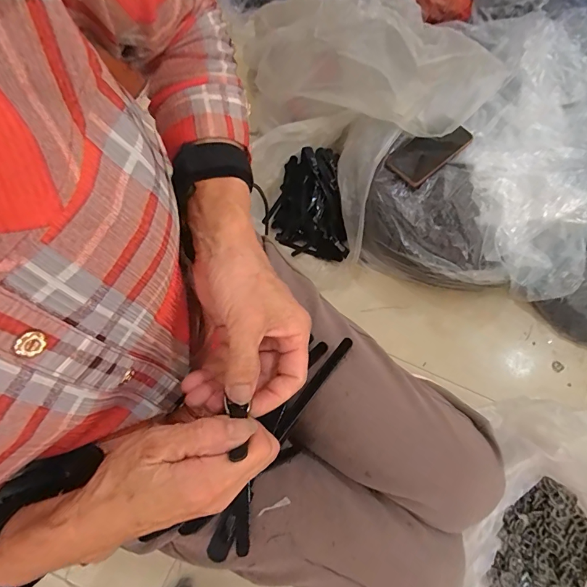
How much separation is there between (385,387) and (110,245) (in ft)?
0.799

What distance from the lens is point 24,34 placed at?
156 mm

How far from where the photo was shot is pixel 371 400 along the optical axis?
328 mm

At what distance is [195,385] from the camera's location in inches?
10.49

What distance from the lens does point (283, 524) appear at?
0.314 m

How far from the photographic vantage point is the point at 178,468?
21.5cm

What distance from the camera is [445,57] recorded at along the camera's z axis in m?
0.656

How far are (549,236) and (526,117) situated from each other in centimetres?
24.6

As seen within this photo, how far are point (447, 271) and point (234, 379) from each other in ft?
1.857

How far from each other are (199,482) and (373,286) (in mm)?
657

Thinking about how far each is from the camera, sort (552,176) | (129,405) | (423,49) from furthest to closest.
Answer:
1. (423,49)
2. (552,176)
3. (129,405)

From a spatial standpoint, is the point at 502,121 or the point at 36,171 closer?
the point at 36,171

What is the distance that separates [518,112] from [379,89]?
284 mm

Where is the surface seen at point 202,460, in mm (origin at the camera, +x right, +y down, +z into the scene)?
(-51, 95, 219)

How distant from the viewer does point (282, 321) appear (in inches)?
10.41

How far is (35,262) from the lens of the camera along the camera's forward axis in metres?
0.175

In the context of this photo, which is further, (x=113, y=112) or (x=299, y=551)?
(x=299, y=551)

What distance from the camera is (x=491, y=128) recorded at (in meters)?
0.736

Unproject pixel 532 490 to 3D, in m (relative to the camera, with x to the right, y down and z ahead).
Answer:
(0.339, 0.280, 0.506)

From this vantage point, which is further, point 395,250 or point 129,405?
point 395,250

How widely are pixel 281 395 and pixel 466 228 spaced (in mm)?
539

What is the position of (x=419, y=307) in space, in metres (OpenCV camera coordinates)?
(0.269, 0.031, 0.797)

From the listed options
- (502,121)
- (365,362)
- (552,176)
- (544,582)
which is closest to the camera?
(365,362)
